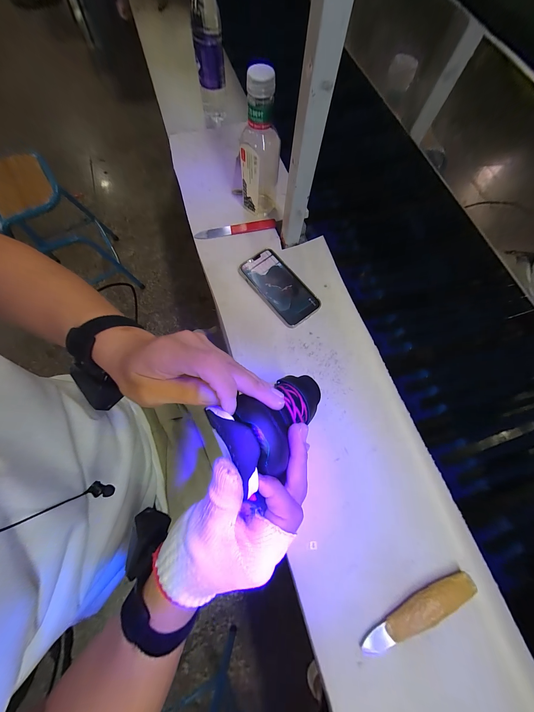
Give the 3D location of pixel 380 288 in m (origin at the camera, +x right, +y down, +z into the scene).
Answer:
(0.264, -0.156, 0.558)

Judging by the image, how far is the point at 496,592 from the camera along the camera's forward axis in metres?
0.33

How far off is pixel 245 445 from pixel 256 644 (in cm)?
115.5

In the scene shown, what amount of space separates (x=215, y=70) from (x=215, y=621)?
63.75 inches

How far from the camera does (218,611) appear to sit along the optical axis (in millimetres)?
848

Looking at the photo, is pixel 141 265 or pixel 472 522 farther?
pixel 141 265

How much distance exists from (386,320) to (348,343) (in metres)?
0.16

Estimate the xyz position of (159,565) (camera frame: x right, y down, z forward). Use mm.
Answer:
(-86, 169, 194)

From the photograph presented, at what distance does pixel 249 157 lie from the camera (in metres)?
0.41

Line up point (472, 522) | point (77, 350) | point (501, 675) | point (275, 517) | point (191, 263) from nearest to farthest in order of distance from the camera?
1. point (275, 517)
2. point (77, 350)
3. point (501, 675)
4. point (472, 522)
5. point (191, 263)

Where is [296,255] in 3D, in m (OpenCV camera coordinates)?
(0.058, -0.202, 0.483)

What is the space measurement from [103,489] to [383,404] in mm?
403

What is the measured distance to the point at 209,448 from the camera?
46.2 centimetres

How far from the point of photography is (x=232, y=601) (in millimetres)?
860

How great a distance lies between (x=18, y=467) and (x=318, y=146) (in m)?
0.47

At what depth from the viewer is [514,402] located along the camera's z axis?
1.604ft

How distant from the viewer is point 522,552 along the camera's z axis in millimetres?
411

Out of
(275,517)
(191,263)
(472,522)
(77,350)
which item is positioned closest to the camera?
(275,517)

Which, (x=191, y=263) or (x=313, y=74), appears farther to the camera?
(x=191, y=263)

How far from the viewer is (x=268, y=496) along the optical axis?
0.597 feet

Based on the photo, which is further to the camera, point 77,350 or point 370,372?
point 370,372

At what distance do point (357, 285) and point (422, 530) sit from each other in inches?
17.74

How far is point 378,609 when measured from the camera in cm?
31.2
